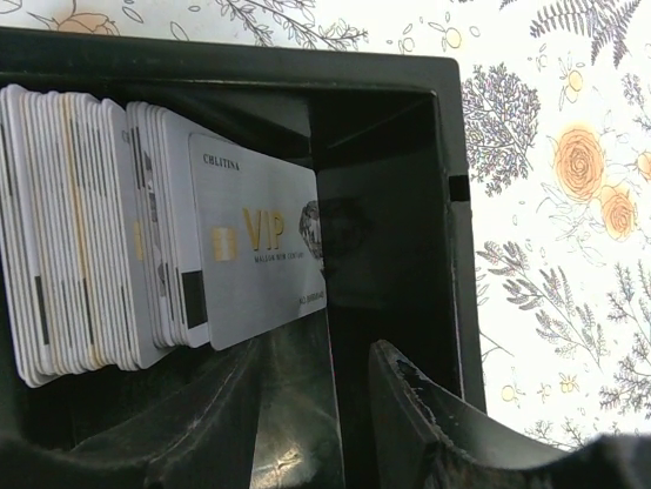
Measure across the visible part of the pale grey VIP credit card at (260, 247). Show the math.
Physical size ~ 5.3 cm
Endpoints: (251, 150), (269, 329)
Size in pixels = sqrt((269 - 251)**2 + (329 - 150)**2) = 180 px
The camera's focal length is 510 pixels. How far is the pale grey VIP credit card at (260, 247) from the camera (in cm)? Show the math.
Depth = focal length * physical size / size in pixels = 510 * 5.3 / 180 = 15.0 cm
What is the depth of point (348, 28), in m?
0.208
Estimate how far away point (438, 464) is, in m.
0.065
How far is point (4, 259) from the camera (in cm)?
9.0
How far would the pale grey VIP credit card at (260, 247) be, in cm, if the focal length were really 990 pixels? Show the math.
Depth = focal length * physical size / size in pixels = 990 * 5.3 / 180 = 29.1 cm
